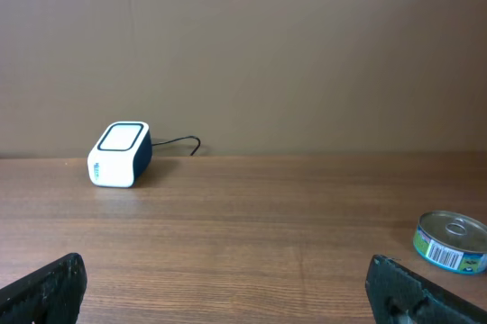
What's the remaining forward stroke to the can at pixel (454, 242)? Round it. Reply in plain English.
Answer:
The approach depth from the fingertips to the can at pixel (454, 242) is about 19 cm.
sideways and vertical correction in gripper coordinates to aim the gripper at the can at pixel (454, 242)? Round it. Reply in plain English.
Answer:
In the gripper frame, pointing the fingers straight at the can at pixel (454, 242) calls for a shift of 26 cm to the right and 15 cm down.
